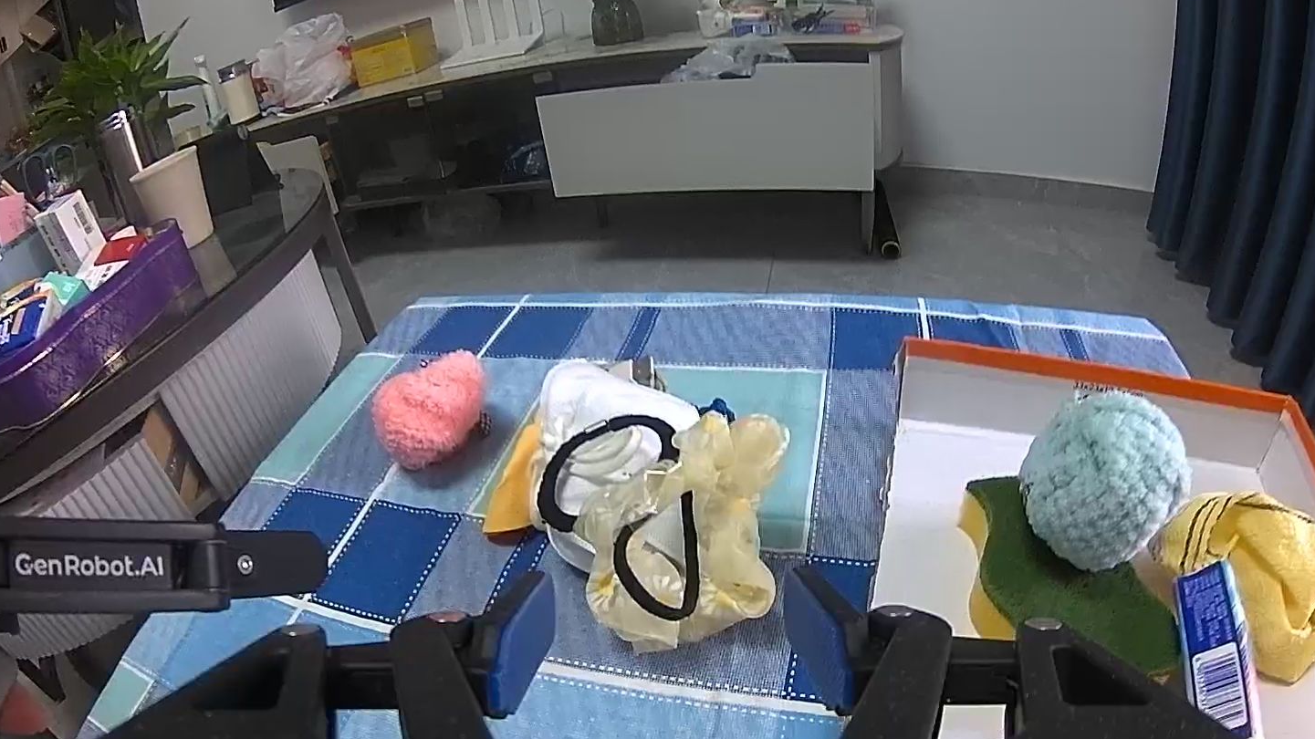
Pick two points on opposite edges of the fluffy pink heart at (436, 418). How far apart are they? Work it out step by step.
Physical size: about 4.9 cm
Opposite edges: (415, 368), (453, 456)
Size in the image = sqrt((453 - 415)^2 + (456 - 368)^2) = 96 px
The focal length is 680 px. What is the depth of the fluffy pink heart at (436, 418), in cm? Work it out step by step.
Depth = focal length * physical size / size in the image = 680 * 4.9 / 96 = 34.7 cm
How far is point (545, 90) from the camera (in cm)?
123.9
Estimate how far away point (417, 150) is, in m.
1.43
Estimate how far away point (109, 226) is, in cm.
55.1
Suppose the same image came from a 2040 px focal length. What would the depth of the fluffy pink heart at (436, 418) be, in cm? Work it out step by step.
Depth = focal length * physical size / size in the image = 2040 * 4.9 / 96 = 104.1 cm
